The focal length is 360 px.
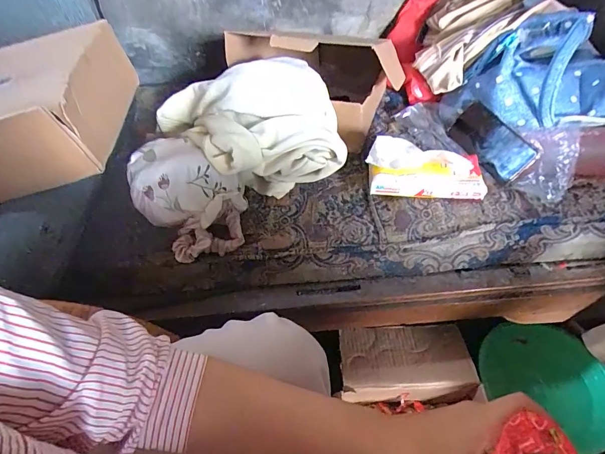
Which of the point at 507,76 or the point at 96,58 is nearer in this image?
the point at 96,58

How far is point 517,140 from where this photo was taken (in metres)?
0.598

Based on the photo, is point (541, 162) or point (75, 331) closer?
point (75, 331)

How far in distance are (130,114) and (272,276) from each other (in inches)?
20.35

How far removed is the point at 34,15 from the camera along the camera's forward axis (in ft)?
1.801

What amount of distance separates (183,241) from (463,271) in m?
0.423

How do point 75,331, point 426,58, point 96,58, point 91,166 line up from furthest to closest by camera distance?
point 426,58 → point 96,58 → point 91,166 → point 75,331

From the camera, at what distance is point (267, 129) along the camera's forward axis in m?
0.539

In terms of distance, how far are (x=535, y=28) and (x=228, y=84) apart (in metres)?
0.523

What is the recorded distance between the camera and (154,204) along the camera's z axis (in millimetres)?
514

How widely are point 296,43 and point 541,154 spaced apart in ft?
1.417

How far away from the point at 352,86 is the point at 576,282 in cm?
53.2

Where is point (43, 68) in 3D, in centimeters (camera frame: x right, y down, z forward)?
(-34.7, -21.3, 48.8)

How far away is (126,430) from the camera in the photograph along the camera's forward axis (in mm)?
272

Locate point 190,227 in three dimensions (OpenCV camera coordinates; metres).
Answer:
(-0.161, 0.001, 0.525)

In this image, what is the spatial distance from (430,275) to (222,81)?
0.464m

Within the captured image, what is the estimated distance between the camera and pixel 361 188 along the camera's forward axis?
2.075 ft

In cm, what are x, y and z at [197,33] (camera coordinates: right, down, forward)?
(-23.3, -42.8, 80.7)

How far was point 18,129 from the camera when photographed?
1.326 feet

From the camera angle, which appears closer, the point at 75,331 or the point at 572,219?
the point at 75,331

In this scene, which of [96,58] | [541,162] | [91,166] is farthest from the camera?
[541,162]

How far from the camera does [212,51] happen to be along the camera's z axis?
822mm

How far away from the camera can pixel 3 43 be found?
1.831 feet
